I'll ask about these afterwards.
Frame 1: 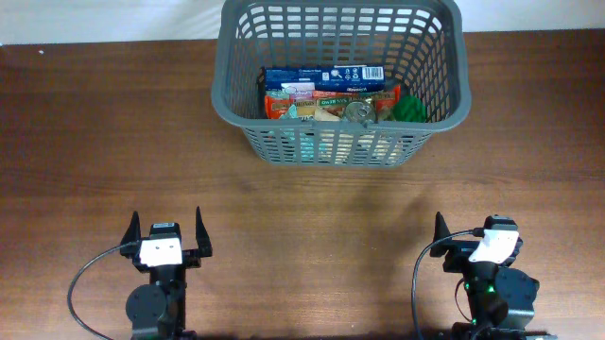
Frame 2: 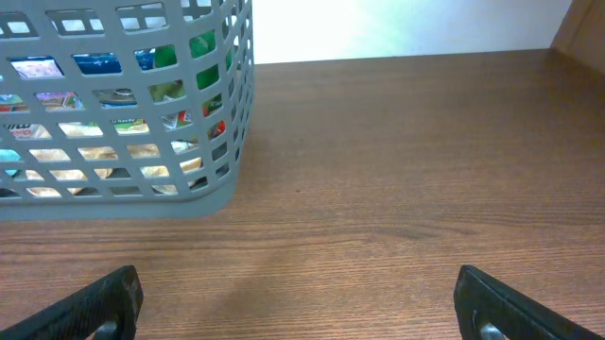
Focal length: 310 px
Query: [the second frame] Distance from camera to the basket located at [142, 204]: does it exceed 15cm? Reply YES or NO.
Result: YES
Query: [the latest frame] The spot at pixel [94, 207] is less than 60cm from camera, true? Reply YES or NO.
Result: YES
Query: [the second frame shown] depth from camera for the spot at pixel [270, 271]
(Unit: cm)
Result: 26.0cm
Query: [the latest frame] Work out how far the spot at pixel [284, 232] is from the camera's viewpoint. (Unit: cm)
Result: 29.0cm
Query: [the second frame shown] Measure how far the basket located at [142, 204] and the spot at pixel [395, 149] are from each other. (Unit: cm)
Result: 29.1cm
